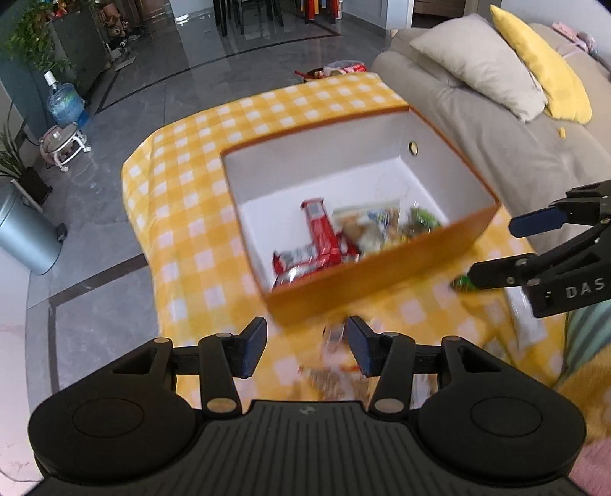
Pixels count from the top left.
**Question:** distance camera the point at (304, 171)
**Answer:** 43.1 cm.

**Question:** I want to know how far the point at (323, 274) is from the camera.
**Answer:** 25.0 cm.

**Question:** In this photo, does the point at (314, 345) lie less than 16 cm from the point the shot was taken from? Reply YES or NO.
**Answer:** NO.

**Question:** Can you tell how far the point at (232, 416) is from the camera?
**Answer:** 5.8 cm.

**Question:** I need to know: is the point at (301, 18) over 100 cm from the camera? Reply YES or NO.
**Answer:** YES.

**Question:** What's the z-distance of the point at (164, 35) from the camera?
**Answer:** 256.0 cm.

